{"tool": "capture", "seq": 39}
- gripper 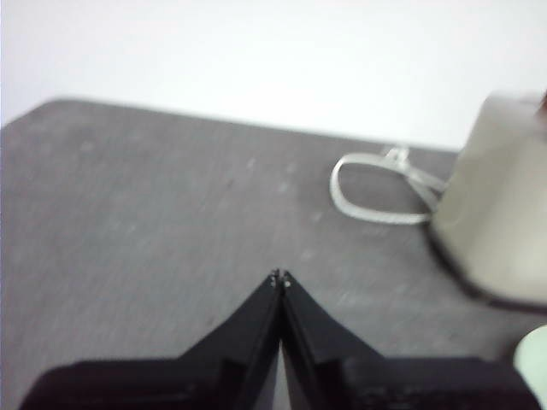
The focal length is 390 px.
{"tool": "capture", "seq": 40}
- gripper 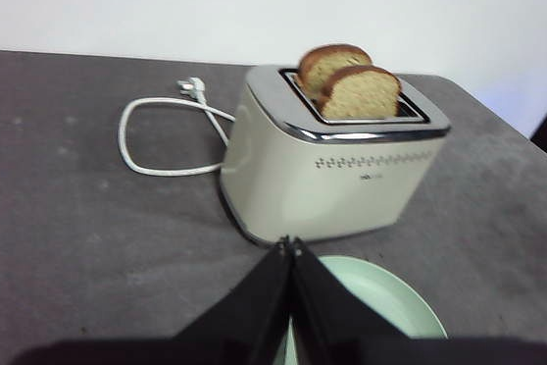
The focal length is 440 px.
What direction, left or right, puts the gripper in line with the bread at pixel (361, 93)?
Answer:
I'm going with right.
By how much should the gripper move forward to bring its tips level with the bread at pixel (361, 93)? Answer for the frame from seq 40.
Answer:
Estimated 36.9 centimeters.
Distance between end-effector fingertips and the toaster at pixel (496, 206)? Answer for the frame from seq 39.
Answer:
31.7 centimeters away.
